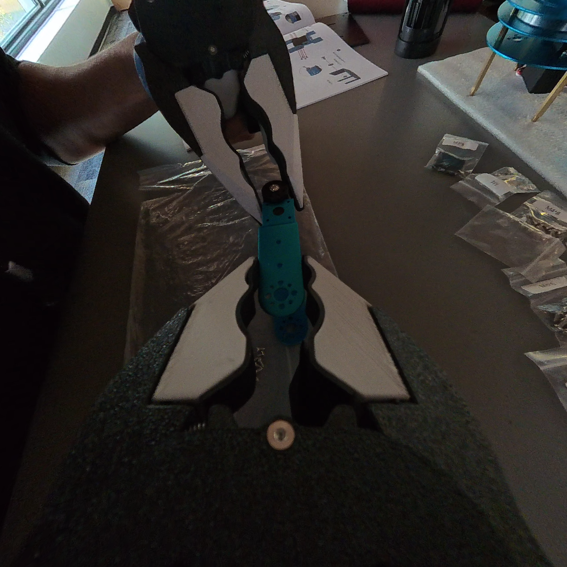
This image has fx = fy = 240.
Who is nearer to the camera, the spot at <280, 92> or the blue disc assembly near <534, 40>?
Answer: spot at <280, 92>
What's the as-the-crow-flies distance from the spot at <280, 92> to the blue disc assembly near <534, 40>? Use metres.
Answer: 0.247
How much farther away does the spot at <340, 62> sit than the spot at <234, 90>? Use metres.
Answer: 0.169
Which has the larger distance to the camera, the spot at <293, 278> or the spot at <269, 389>?
Answer: spot at <269, 389>
Could you estimate how far the spot at <260, 245> is from the camera? Use metres.
Answer: 0.147
Tell me how far it is between the spot at <340, 62> and the spot at <269, 389>. Use metres.
Answer: 0.447
what depth is the spot at <468, 387> at
Use metres.
Answer: 0.146
